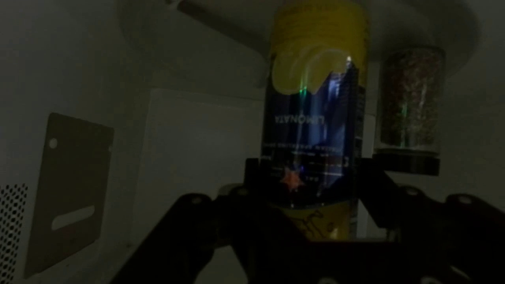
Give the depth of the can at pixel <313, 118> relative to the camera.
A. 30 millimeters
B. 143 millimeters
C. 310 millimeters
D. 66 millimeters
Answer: B. 143 millimeters
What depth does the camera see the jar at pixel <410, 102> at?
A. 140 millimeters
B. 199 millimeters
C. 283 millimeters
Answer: B. 199 millimeters
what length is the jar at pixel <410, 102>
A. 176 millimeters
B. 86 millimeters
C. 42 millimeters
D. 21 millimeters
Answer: B. 86 millimeters
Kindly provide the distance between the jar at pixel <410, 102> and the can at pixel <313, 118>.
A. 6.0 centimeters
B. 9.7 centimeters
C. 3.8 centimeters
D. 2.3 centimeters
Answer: B. 9.7 centimeters
